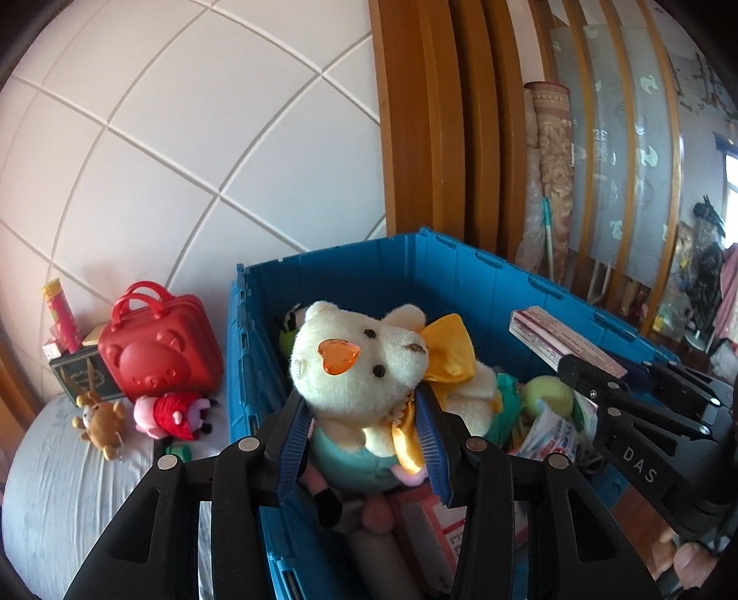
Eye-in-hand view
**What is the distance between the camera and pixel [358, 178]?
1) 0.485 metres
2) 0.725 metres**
2) 0.725 metres

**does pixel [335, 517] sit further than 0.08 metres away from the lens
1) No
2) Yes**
2) Yes

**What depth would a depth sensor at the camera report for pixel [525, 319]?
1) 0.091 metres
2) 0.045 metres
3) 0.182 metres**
3) 0.182 metres

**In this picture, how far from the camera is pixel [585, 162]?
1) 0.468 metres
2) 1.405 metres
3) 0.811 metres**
3) 0.811 metres

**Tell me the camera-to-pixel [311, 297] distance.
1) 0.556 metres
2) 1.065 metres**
1) 0.556 metres

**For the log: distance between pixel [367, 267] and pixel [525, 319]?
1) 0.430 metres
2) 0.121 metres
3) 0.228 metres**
1) 0.430 metres

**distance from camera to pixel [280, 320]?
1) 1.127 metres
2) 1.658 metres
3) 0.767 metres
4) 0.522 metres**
4) 0.522 metres

